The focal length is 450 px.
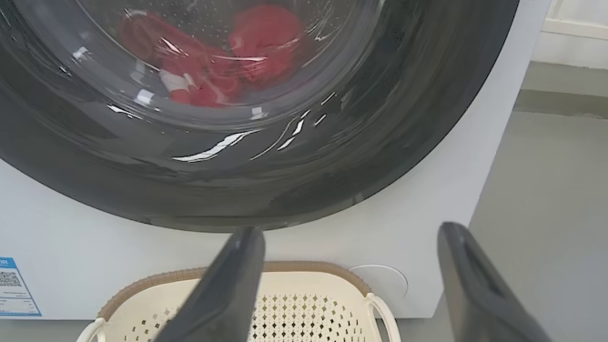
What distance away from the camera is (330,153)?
39.0 centimetres

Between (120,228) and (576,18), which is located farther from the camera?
(576,18)

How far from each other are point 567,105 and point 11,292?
1295 millimetres

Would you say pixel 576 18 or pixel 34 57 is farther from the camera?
pixel 576 18

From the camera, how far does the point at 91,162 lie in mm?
398

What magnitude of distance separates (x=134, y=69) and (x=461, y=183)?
346 millimetres

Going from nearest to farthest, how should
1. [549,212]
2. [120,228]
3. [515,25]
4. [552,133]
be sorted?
[515,25] → [120,228] → [549,212] → [552,133]

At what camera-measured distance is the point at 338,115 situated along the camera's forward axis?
1.256 ft

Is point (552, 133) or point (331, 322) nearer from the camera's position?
point (331, 322)

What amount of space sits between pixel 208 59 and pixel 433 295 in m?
0.396

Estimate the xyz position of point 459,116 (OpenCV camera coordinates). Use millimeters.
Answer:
(129, -45, 364)

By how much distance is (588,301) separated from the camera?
2.148ft

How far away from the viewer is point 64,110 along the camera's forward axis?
38.1 cm

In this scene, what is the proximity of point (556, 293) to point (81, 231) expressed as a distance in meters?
0.665

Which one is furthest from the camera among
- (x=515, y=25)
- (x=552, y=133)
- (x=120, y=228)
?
(x=552, y=133)

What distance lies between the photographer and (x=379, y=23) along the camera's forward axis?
0.350m

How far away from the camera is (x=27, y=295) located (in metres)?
0.550

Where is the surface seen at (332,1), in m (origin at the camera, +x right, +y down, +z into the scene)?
(0.025, -0.152, 0.398)

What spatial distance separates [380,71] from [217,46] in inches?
7.55

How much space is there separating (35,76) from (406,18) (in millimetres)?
294

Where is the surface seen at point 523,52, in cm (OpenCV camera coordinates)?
(19.2, -10.4, 37.5)

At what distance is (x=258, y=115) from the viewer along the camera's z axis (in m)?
0.432

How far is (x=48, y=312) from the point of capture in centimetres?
56.9
